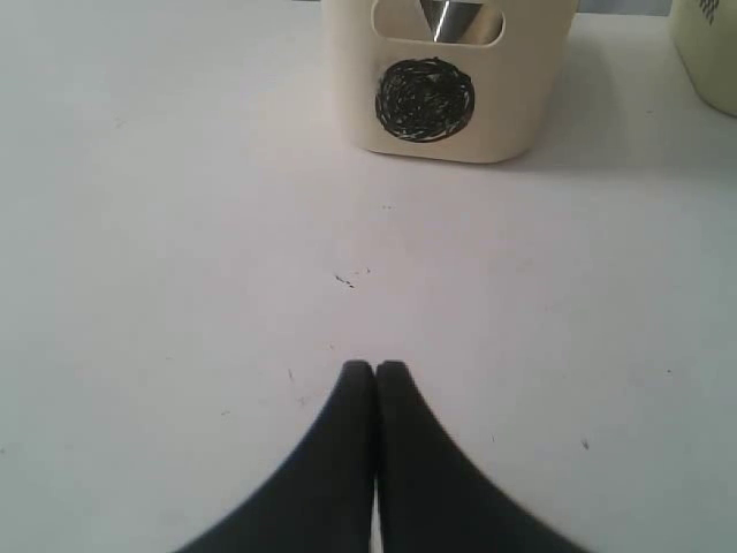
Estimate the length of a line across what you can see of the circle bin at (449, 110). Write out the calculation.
Real size ≈ 15.0 cm
Edges: (332, 81), (553, 81)
Apparent size = 553 - 332 = 221 px
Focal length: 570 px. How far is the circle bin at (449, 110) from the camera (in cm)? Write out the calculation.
Distance from the camera = focal length · real size / apparent size = 570 · 15.0 / 221 = 38.7 cm
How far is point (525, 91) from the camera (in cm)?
37.6
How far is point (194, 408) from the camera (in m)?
0.268
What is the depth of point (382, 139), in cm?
41.7
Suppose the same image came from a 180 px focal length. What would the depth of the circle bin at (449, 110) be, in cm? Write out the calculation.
Distance from the camera = focal length · real size / apparent size = 180 · 15.0 / 221 = 12.2 cm
